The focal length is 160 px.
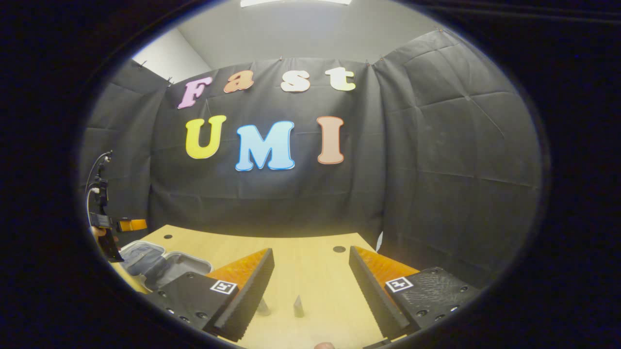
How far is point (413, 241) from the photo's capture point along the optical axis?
63.4 centimetres

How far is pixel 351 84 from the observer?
0.711 metres

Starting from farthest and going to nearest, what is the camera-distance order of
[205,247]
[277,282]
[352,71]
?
[352,71], [205,247], [277,282]

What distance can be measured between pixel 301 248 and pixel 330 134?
24.34 inches

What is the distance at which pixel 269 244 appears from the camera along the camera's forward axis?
0.622m

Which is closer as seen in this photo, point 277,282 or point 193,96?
point 277,282

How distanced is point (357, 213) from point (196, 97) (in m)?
1.226

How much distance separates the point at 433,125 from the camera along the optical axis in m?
0.482

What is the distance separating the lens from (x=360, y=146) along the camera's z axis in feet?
2.525

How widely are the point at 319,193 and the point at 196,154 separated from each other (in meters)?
0.703

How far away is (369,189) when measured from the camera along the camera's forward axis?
818 millimetres

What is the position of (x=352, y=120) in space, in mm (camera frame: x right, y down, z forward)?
(241, -423, 761)

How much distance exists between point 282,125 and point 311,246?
64.9cm

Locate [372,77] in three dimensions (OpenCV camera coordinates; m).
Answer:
(0.399, -0.783, 0.691)

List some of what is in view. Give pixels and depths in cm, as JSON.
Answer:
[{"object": "white tag", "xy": [380, 240], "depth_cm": 88.7}]

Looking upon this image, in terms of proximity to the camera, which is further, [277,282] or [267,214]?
[267,214]

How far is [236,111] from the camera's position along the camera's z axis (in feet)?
2.242

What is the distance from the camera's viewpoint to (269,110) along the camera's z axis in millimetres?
704
